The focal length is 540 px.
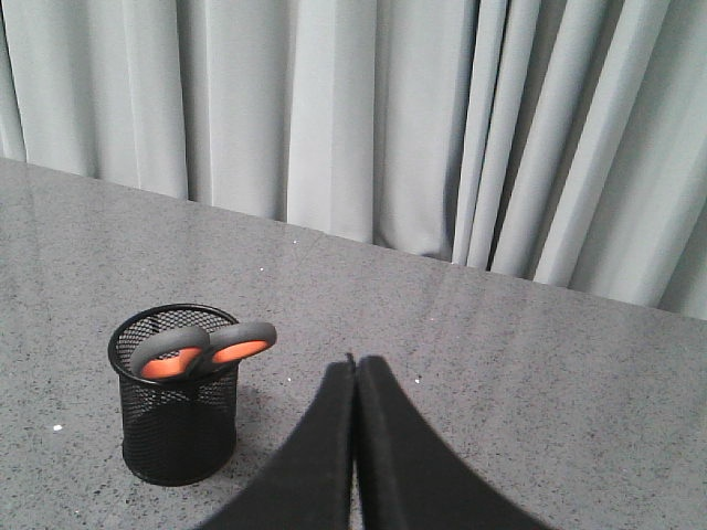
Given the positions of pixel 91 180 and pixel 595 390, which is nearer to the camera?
pixel 595 390

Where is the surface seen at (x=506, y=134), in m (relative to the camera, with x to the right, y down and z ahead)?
(0.183, -0.147, 0.669)

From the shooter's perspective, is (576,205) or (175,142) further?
(175,142)

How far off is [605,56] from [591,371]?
35.7 cm

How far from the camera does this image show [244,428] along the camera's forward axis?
439 millimetres

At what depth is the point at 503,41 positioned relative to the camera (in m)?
0.64

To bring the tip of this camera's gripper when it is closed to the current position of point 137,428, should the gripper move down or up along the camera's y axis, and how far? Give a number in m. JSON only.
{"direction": "down", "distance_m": 0.084}

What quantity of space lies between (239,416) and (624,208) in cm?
54.1

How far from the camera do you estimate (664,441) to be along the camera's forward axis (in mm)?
484

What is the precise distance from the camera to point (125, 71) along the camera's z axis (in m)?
0.74

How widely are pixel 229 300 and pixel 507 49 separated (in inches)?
16.90

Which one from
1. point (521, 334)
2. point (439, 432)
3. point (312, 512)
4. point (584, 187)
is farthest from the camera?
point (584, 187)

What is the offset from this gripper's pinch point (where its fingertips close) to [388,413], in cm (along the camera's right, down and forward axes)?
(0.4, -0.6, -3.0)

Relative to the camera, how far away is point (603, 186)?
0.69m

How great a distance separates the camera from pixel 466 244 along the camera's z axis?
2.452ft

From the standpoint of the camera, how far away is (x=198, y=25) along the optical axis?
712mm

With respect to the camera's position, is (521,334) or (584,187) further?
(584,187)

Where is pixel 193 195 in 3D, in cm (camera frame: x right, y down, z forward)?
(-24.8, -8.7, 82.1)

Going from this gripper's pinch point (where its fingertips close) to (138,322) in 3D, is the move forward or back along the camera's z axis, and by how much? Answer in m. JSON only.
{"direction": "forward", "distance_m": 0.268}

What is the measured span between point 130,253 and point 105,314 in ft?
0.42

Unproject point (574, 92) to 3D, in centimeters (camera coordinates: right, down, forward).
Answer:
(25.6, -19.1, 64.4)

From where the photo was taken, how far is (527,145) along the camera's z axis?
2.243 feet

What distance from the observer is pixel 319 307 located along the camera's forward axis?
608 millimetres

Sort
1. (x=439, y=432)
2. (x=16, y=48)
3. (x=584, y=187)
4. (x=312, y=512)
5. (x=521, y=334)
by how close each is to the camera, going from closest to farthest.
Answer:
(x=312, y=512) → (x=439, y=432) → (x=521, y=334) → (x=584, y=187) → (x=16, y=48)

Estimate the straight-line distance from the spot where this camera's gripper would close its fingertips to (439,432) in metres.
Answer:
0.37

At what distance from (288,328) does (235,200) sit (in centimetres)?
29.8

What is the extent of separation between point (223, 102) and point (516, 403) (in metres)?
0.53
